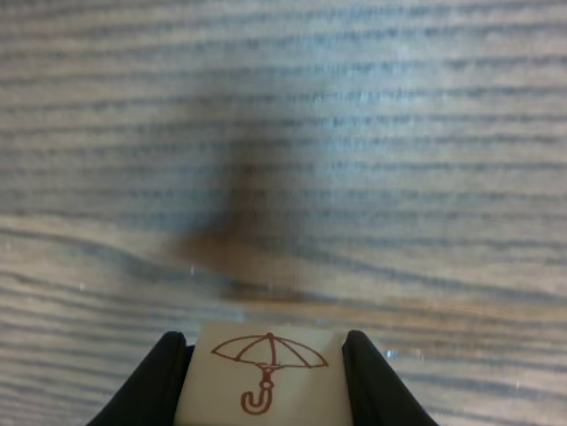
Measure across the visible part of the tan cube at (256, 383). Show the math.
Actual size: about 2.9 cm
Endpoints: (184, 383), (344, 383)
Apparent size = 344 - 184 = 160 px
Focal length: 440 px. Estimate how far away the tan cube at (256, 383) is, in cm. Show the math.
Distance = focal length * actual size / apparent size = 440 * 2.9 / 160 = 8.0 cm
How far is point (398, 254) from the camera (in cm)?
13.0
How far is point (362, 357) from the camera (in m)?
0.080
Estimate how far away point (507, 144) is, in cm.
12.6
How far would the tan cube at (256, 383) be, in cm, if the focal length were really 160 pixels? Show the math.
Distance = focal length * actual size / apparent size = 160 * 2.9 / 160 = 2.9 cm
